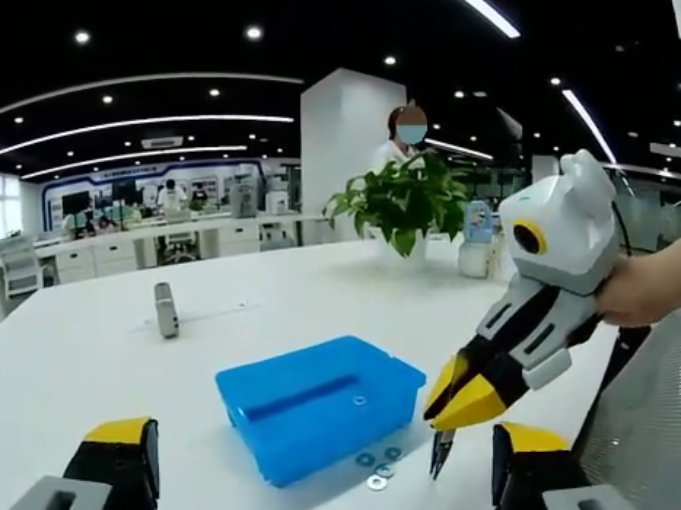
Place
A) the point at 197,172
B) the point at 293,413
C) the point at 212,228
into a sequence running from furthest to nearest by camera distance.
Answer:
the point at 197,172 > the point at 212,228 > the point at 293,413

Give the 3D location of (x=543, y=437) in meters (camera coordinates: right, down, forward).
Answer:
(0.071, 0.061, 0.075)

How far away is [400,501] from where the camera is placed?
171 millimetres

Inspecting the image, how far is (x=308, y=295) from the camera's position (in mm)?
669

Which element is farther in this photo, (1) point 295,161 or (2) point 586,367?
(1) point 295,161

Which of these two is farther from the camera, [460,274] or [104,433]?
[460,274]

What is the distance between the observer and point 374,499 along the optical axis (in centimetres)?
17.6

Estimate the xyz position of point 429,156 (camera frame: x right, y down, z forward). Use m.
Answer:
(0.238, -0.265, 0.770)

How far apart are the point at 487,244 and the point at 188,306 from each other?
74.2 centimetres

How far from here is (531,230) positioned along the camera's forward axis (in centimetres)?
15.9

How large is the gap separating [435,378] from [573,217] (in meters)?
0.265

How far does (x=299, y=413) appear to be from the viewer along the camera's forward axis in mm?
279

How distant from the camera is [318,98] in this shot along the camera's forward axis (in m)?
3.322

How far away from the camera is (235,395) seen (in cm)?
26.7

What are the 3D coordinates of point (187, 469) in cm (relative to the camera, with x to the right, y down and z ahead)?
(-13.0, 18.1, 19.0)

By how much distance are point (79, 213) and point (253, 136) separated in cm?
342.3

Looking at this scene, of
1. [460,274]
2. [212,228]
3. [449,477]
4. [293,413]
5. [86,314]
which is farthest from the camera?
[212,228]

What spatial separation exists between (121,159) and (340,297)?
18.857 feet

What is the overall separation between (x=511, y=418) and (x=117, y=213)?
5929 mm

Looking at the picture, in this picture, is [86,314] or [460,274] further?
[460,274]

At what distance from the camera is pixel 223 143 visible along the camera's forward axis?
4935mm

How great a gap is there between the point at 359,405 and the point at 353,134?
10.239ft

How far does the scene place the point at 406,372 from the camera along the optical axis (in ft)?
0.910
